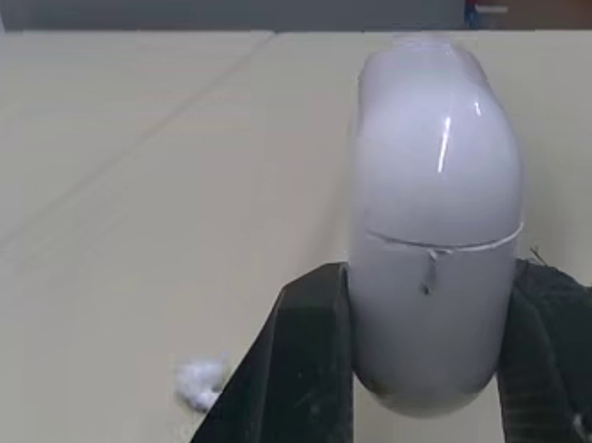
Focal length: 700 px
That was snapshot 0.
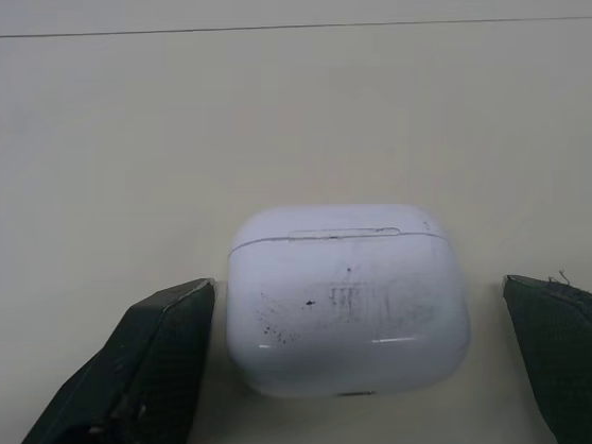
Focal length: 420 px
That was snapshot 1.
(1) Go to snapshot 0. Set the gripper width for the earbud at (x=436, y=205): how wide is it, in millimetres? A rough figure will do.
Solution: 19
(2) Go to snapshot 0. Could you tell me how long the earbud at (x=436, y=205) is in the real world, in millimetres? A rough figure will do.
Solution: 51
